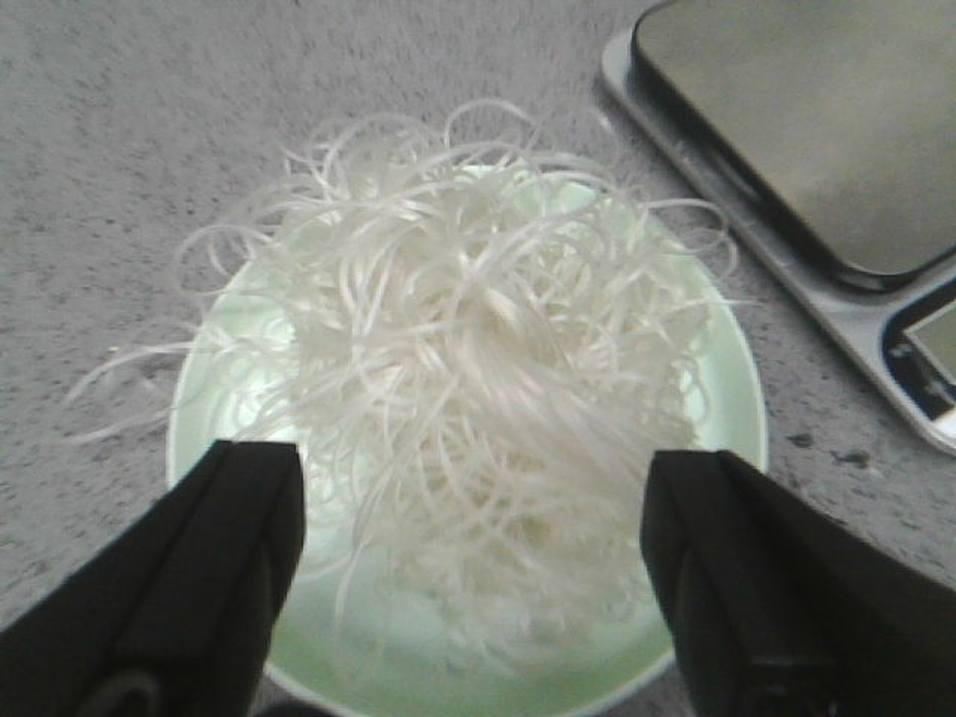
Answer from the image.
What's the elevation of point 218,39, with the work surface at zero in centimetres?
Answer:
0.0 cm.
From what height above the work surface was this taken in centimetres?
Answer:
23.4 cm.
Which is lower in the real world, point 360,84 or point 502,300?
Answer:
Point 360,84.
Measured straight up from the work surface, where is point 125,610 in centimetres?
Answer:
15.8 cm.
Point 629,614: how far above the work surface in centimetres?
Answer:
2.1 cm.
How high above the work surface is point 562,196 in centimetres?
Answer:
2.2 cm.
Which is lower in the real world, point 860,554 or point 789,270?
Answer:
Point 789,270.
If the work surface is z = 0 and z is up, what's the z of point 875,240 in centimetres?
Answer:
3.5 cm.
